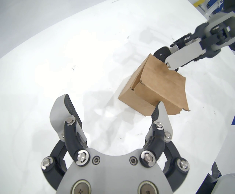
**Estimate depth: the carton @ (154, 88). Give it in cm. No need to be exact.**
Somewhere near 12 centimeters.

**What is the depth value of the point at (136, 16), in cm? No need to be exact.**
27 centimeters, roughly.

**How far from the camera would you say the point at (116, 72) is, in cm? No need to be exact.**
Approximately 22 centimeters.

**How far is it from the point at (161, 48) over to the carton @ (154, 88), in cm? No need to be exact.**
approx 11 centimeters

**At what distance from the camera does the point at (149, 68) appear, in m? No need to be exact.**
It's about 0.13 meters away.

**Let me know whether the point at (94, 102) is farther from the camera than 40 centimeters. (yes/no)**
No.

